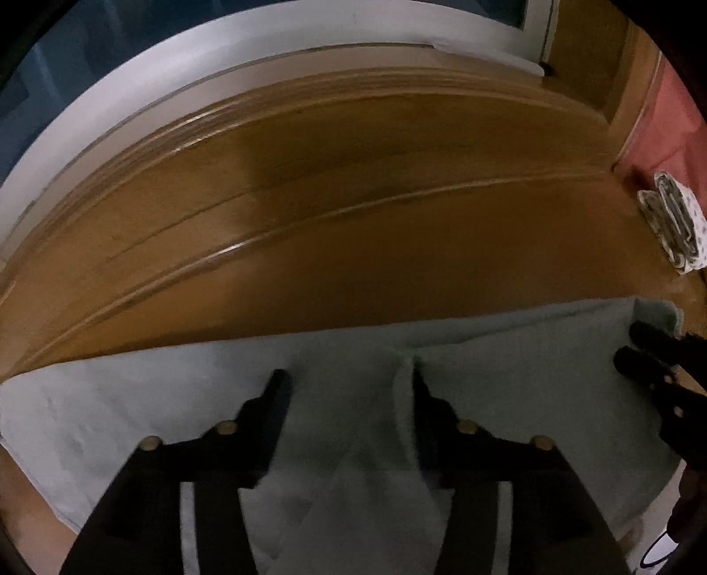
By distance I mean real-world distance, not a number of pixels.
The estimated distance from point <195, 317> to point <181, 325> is 1.1 cm.
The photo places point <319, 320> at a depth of 13.4 cm.
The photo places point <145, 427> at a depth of 11.5 cm.
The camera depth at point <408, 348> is 13.4 cm.
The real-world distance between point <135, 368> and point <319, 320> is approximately 11.7 cm.
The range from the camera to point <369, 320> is 13.5 cm.
